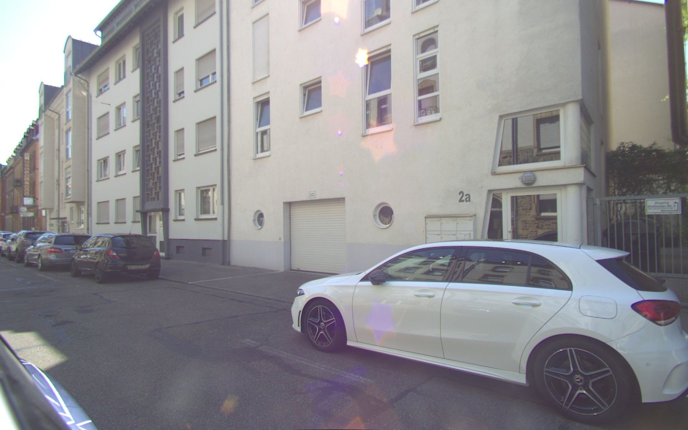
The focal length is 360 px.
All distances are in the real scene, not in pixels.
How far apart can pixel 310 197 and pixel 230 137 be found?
514cm

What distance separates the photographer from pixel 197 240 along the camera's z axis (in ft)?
51.3

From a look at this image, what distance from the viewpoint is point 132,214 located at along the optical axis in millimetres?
20238

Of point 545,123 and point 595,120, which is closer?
point 595,120

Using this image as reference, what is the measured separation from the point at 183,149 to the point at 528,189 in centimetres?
1488

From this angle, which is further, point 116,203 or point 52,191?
point 52,191

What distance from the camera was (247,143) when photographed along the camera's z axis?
13419mm

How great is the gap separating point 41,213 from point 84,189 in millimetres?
22622

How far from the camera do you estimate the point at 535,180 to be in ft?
23.3

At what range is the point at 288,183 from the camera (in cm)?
1187

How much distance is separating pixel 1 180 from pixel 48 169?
170 ft

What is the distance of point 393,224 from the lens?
30.3 feet

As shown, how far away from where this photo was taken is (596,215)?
6.71 m

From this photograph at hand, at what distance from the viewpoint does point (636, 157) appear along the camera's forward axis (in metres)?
10.3

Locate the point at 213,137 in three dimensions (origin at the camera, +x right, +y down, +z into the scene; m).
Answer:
(-5.32, -3.16, 15.12)

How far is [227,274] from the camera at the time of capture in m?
11.9

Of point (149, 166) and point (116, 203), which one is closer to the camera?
point (149, 166)

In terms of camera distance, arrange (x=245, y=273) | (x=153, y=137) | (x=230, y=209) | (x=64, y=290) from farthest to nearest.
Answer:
(x=153, y=137), (x=230, y=209), (x=245, y=273), (x=64, y=290)

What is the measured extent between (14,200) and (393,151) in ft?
231

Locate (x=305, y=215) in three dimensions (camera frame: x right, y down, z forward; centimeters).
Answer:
(-109, 4, 1181)

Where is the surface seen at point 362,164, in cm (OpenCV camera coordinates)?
(66, -133, 991)

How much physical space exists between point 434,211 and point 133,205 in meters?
18.2

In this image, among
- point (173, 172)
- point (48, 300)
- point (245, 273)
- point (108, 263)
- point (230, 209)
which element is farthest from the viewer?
point (173, 172)
